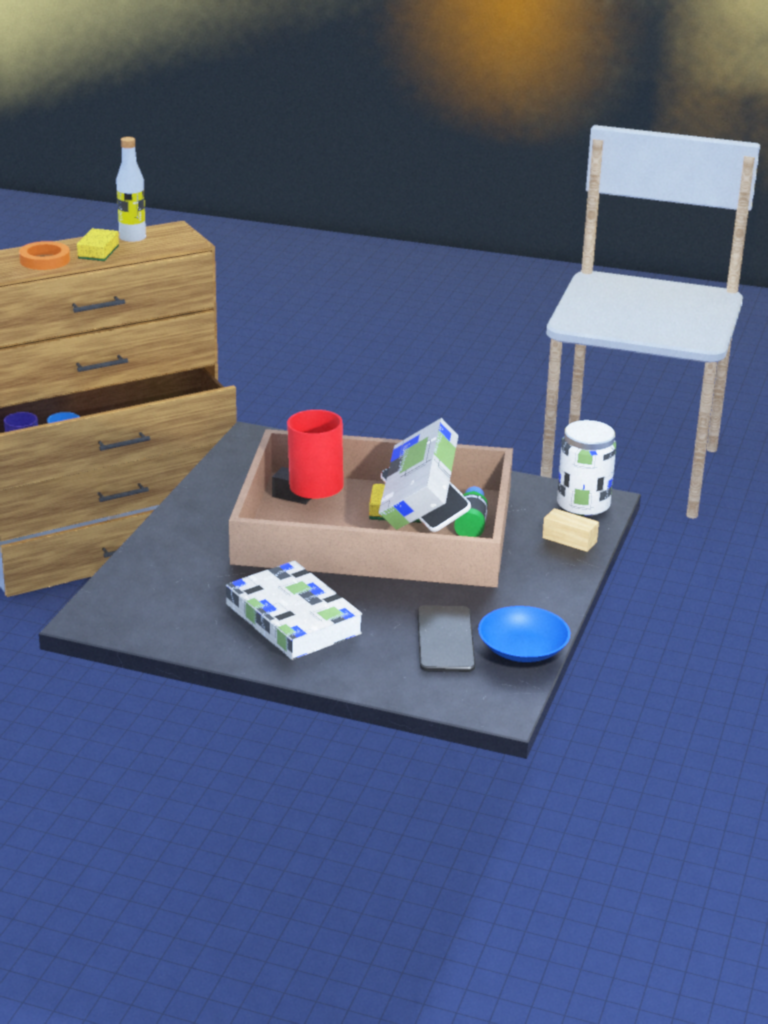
Is the block near (x=570, y=529) nearer the camera than the surface at (x=369, y=422) is? -> yes
At what distance from the camera does the mug near (x=315, y=453) appear? (Unit: m) -> 2.7
How far is the box near (x=419, y=474) from where the picture was taken? (Unit: m) -> 2.7
How much is the distance from the jar near (x=586, y=468) to the surface at (x=317, y=528)? (Unit: m) -> 0.4
If I'm looking through this camera, how far away is the jar near (x=586, y=468)? (Unit: m) -> 2.8
I'd like to know the distance between the box near (x=419, y=474) and the surface at (x=607, y=85). (Unit: m) -> 3.4
